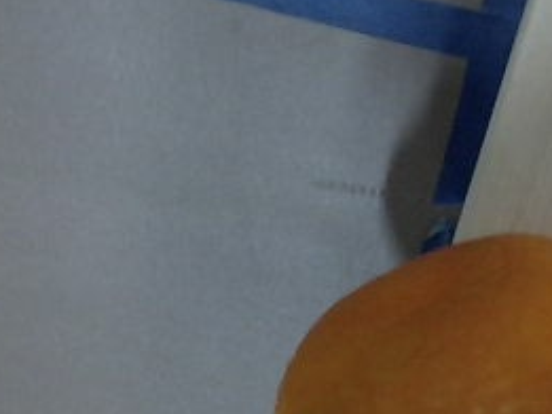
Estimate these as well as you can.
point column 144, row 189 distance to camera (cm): 21.3
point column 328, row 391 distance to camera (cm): 15.0
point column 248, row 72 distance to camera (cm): 19.5
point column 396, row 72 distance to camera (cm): 18.7
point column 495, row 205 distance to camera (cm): 18.7
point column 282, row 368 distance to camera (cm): 22.5
